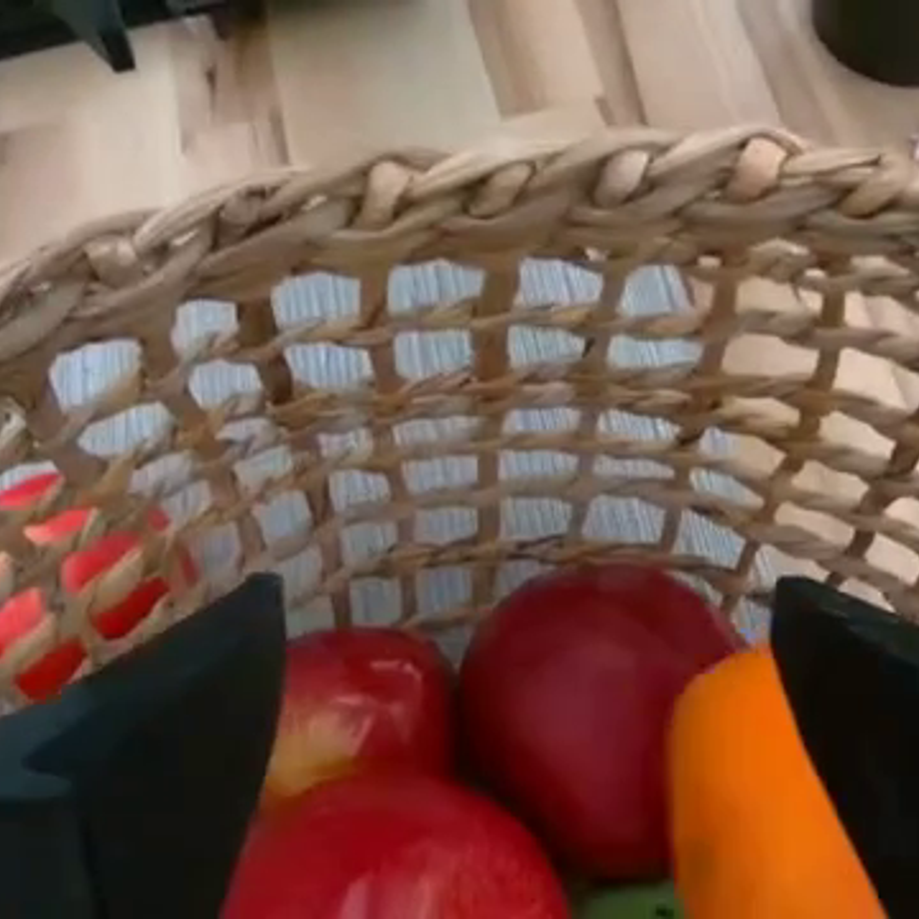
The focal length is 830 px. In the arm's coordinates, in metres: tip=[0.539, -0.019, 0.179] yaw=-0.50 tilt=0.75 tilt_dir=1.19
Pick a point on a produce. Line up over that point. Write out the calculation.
Produce: at (590, 647)
Going straight down, the gripper lands at: (549, 691)
Error right in the picture ≈ 0.010 m
Error up in the picture ≈ 0.011 m
Picture right, in the arm's axes = (cos(yaw), sin(yaw)) = (cos(-0.50), sin(-0.50)) = (0.878, -0.479)
Picture up, in the arm's axes = (-sin(yaw), cos(yaw)) = (0.479, 0.878)
Move = error right * picture right + error up * picture up = 0.010 * (0.878, -0.479) + 0.011 * (0.479, 0.878) = (0.014, 0.005) m
Target = tip + move = (0.539, -0.019) + (0.014, 0.005) = (0.553, -0.014) m
Distance to move = sqrt(0.014^2 + 0.005^2) = 0.015 m
Lined up already (within 0.02 m)? 0.015 < 0.02, so yes
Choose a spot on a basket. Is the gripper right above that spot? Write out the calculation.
Basket: at (557, 450)
Going straight down, the gripper lands at: (549, 691)
Error right in the picture ≈ 0.003 m
Error up in the picture ≈ 0.065 m
Picture right, in the arm's axes = (cos(yaw), sin(yaw)) = (cos(-0.50), sin(-0.50)) = (0.878, -0.479)
Picture up, in the arm's axes = (-sin(yaw), cos(yaw)) = (0.479, 0.878)
Move = error right * picture right + error up * picture up = 0.003 * (0.878, -0.479) + 0.065 * (0.479, 0.878) = (0.034, 0.056) m
Target = tip + move = (0.539, -0.019) + (0.034, 0.056) = (0.573, 0.037) m
Distance to move = sqrt(0.034^2 + 0.056^2) = 0.066 m
Lined up (within 0.02 m)? 0.066 >= 0.02, so no
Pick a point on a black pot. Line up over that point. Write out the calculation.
Black pot: at (915, 42)
Going straight down, the gripper lands at: (549, 691)
Error right in the picture ≈ 0.149 m
Error up in the picture ≈ 0.250 m
Picture right, in the arm's axes = (cos(yaw), sin(yaw)) = (cos(-0.50), sin(-0.50)) = (0.878, -0.479)
Picture up, in the arm's axes = (-sin(yaw), cos(yaw)) = (0.479, 0.878)
Move = error right * picture right + error up * picture up = 0.149 * (0.878, -0.479) + 0.250 * (0.479, 0.878) = (0.251, 0.148) m
Target = tip + move = (0.539, -0.019) + (0.251, 0.148) = (0.790, 0.129) m
Distance to move = sqrt(0.251^2 + 0.148^2) = 0.291 m
Lined up already (within 0.02 m)? 0.291 >= 0.02, so no
